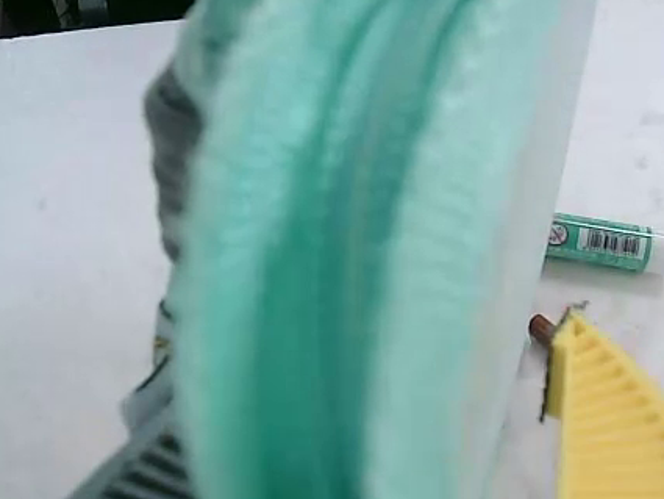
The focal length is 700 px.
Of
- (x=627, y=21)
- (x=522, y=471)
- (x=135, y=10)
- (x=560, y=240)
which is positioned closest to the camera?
(x=522, y=471)

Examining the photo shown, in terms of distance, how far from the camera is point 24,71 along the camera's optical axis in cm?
42.6

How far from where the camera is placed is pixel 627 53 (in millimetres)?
429

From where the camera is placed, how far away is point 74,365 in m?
0.29

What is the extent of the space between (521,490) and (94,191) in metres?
0.24

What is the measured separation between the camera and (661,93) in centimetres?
40.1

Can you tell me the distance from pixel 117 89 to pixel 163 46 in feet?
0.16

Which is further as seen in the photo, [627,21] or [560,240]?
[627,21]

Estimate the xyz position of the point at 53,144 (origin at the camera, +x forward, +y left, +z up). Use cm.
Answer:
(38.1, 14.8, 5.6)

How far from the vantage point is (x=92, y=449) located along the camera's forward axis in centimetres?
26.2

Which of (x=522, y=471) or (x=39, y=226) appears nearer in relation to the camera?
(x=522, y=471)

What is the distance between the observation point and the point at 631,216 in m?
0.33

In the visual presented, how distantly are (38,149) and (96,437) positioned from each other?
18.0 centimetres

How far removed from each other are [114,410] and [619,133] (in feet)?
0.94

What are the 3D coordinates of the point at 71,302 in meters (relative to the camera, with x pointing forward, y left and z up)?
(0.308, 0.111, -0.022)

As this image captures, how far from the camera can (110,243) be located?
1.086ft

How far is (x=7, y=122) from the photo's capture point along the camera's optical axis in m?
0.40

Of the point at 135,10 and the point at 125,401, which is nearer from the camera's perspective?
the point at 125,401

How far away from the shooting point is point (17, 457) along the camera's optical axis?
26.1 cm

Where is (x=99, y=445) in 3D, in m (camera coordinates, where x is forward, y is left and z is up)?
(0.263, 0.083, -0.070)

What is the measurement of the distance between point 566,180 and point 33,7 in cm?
139.4

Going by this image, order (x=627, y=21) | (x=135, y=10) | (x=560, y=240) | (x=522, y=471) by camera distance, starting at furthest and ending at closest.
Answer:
(x=135, y=10) > (x=627, y=21) > (x=560, y=240) > (x=522, y=471)

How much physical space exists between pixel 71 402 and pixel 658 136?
0.32 metres
